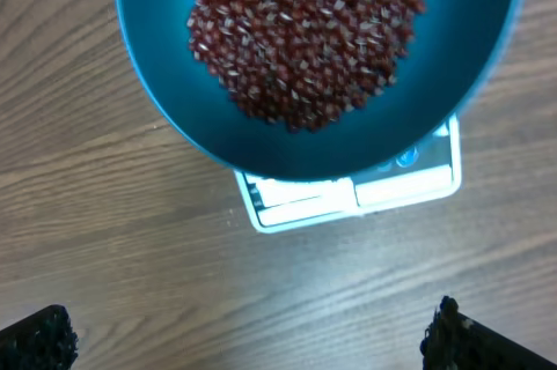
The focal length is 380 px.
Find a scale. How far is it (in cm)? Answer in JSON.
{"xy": [416, 178], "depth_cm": 26.4}
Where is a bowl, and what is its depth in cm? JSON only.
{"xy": [462, 28], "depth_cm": 18.1}
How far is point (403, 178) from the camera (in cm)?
26.5
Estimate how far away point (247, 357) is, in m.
0.35
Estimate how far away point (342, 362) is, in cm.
34.1
